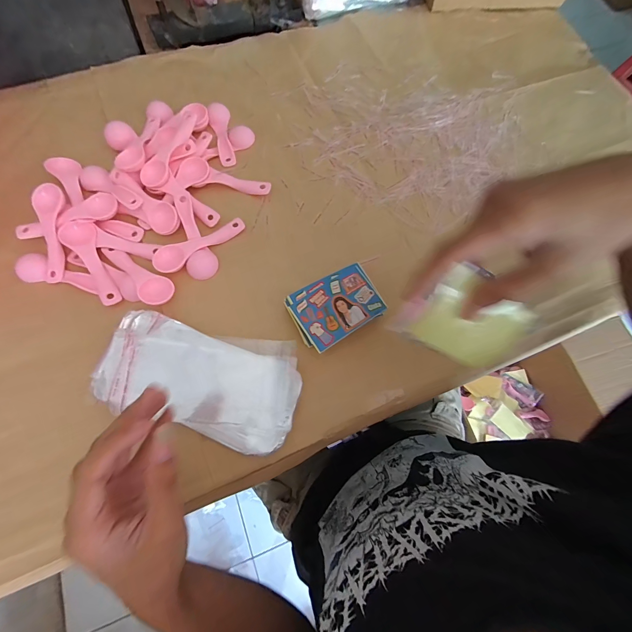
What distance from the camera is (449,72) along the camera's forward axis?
470 millimetres

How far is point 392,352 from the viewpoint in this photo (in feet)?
0.950

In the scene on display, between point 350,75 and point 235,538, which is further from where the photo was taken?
point 235,538

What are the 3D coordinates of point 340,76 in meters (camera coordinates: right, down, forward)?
(0.039, -0.375, 0.459)

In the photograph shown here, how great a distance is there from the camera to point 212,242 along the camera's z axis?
35.3 cm

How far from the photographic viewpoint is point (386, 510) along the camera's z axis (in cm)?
31.9

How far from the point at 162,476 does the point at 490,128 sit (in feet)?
1.903

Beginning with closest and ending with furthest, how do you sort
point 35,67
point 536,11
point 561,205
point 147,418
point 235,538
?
point 561,205, point 147,418, point 35,67, point 536,11, point 235,538

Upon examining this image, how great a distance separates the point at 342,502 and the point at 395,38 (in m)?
0.737

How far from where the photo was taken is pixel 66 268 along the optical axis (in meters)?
0.346

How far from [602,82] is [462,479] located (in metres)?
0.652

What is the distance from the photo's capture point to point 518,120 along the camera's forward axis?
0.440 m

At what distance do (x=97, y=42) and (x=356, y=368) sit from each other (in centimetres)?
64.2

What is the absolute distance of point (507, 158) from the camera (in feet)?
1.379

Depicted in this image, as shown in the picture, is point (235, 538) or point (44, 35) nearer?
point (44, 35)

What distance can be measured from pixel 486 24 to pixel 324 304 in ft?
2.001

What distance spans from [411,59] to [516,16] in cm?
24.3

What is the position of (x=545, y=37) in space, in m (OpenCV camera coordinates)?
(0.390, -0.474, 0.498)

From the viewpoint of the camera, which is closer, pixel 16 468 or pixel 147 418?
pixel 147 418

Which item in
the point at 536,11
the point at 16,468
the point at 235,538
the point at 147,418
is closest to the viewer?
the point at 147,418

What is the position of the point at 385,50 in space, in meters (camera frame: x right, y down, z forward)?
(0.114, -0.438, 0.482)

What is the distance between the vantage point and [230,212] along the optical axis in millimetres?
370

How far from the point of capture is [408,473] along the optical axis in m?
0.369
